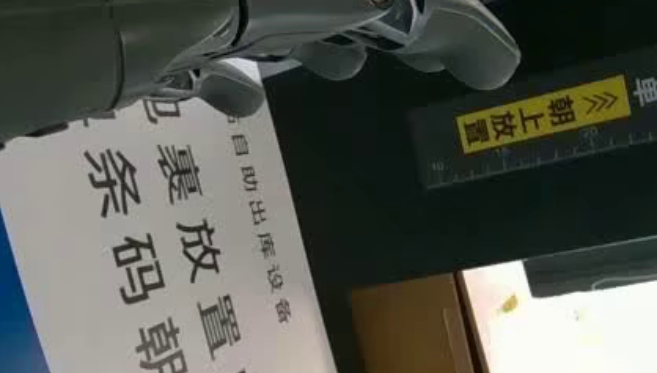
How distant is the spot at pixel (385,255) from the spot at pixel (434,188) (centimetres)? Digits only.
5.7

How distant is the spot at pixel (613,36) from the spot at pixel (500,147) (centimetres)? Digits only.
8.7

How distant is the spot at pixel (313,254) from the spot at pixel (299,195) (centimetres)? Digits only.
4.2

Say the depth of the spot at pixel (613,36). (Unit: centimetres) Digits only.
37.9

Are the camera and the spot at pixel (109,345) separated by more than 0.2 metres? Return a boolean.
True

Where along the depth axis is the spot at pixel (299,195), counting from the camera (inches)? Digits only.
18.7

